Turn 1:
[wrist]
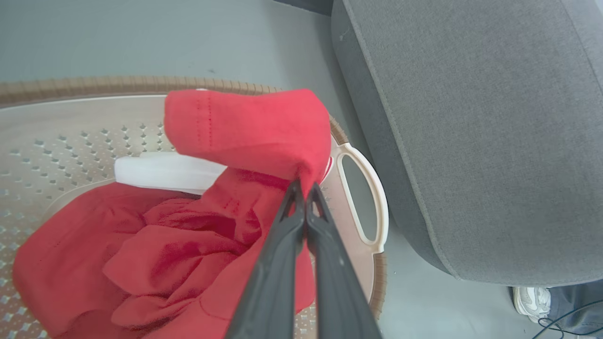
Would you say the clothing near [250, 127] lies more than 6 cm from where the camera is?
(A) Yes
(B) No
(A) Yes
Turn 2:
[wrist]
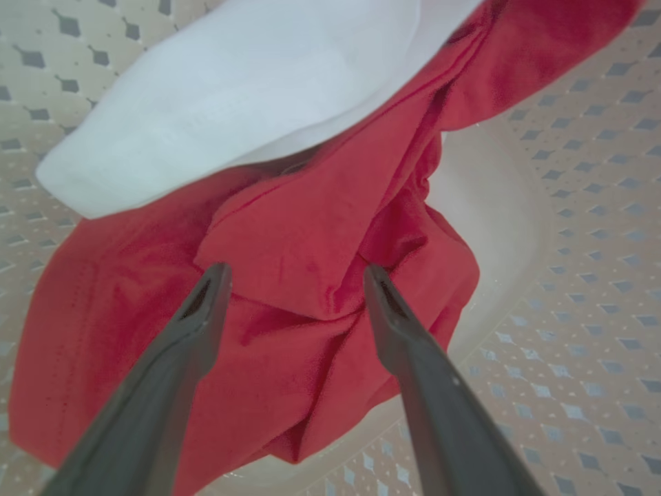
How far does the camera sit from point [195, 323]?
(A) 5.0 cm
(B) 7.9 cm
(B) 7.9 cm
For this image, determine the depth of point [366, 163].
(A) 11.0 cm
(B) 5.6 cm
(A) 11.0 cm
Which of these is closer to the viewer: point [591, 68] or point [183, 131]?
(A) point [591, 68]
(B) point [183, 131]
(B) point [183, 131]
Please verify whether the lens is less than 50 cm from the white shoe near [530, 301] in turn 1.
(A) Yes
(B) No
(B) No
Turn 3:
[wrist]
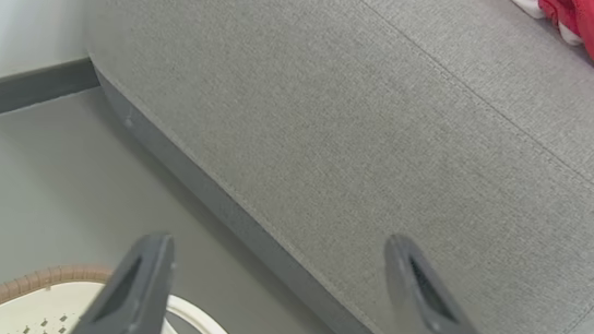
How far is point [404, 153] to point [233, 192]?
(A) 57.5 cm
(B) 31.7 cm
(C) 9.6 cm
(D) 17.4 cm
(D) 17.4 cm
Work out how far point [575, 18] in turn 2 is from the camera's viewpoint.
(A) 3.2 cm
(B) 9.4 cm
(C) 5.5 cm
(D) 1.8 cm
(B) 9.4 cm
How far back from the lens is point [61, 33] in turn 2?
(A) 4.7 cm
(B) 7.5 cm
(B) 7.5 cm
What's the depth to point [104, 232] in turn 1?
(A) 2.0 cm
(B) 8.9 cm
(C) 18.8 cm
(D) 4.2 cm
(C) 18.8 cm
